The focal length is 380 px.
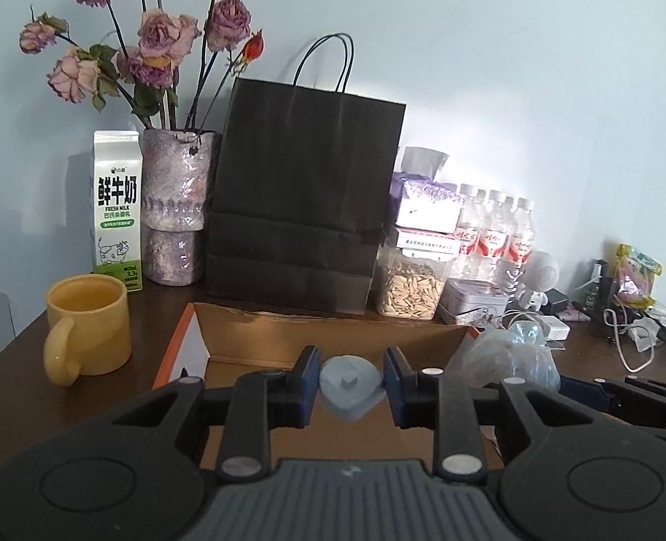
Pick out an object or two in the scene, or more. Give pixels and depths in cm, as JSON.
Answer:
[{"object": "milk carton", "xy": [117, 210], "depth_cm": 46.0}, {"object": "tin", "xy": [475, 303], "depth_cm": 58.2}, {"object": "open cardboard box", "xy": [303, 329], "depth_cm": 40.4}, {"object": "black paper bag", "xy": [303, 199], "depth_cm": 53.7}, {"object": "yellow mug", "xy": [86, 329], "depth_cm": 30.5}, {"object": "seed jar", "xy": [410, 290], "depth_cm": 58.1}]

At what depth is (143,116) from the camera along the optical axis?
466 millimetres

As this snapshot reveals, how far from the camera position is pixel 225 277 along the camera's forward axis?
56.3 centimetres

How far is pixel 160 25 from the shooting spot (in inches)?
13.26

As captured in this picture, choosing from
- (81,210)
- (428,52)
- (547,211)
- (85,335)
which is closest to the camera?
(85,335)

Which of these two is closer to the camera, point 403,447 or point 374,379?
point 374,379

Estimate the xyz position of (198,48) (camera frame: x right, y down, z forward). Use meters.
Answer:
(-0.227, -0.363, 0.516)

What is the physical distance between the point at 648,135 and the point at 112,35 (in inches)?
46.73

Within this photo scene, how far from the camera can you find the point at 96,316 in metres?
0.310

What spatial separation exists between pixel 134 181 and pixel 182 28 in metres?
0.217

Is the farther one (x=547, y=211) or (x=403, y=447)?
(x=547, y=211)

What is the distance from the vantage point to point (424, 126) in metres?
0.609

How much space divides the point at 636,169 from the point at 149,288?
1.059 m

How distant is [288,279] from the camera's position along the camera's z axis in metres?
0.569

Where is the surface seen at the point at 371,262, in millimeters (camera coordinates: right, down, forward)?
(58, -12, 564)

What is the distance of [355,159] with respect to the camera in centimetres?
52.0

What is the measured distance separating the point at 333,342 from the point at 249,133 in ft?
1.023

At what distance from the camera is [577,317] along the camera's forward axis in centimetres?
69.4
